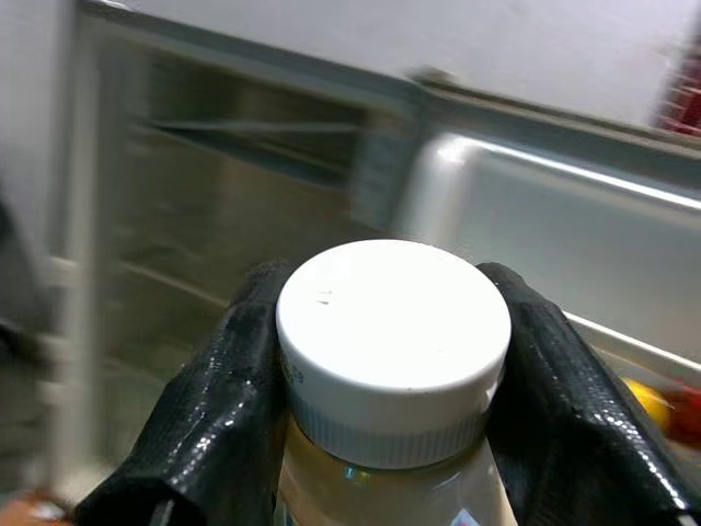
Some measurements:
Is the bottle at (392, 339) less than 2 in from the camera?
no

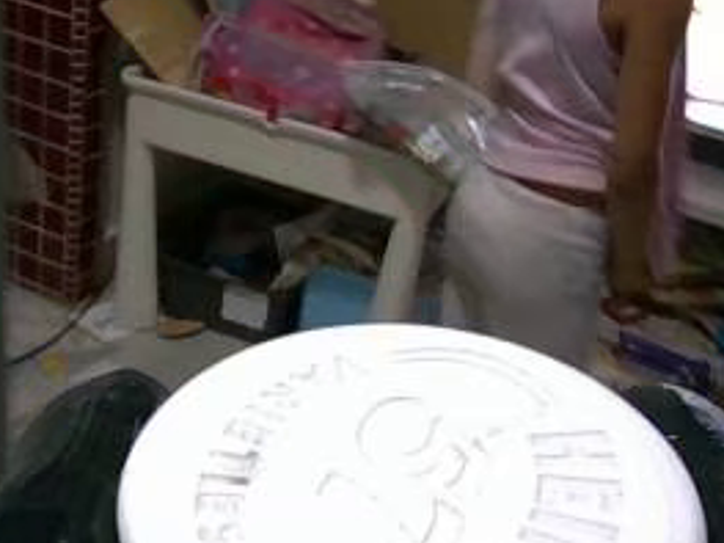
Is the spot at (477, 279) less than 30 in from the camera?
no

